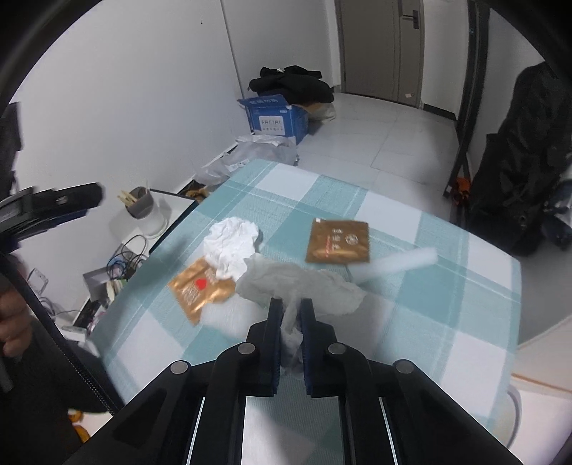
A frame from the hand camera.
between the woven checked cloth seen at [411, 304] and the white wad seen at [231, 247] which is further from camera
white wad

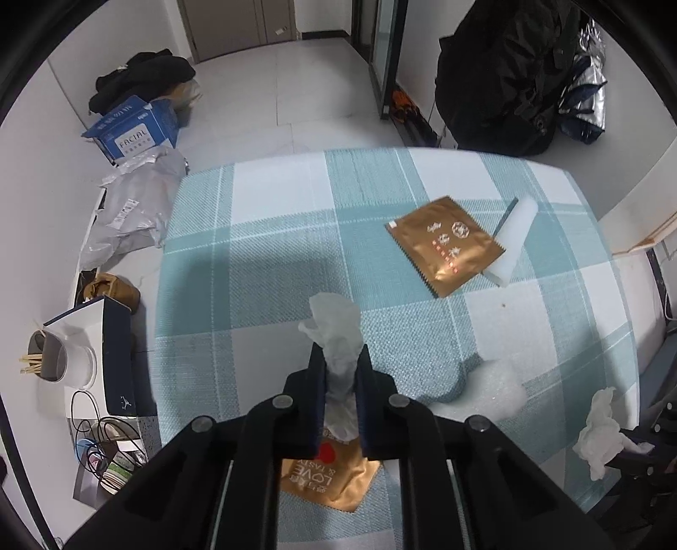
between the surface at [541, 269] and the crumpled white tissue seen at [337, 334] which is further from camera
surface at [541, 269]

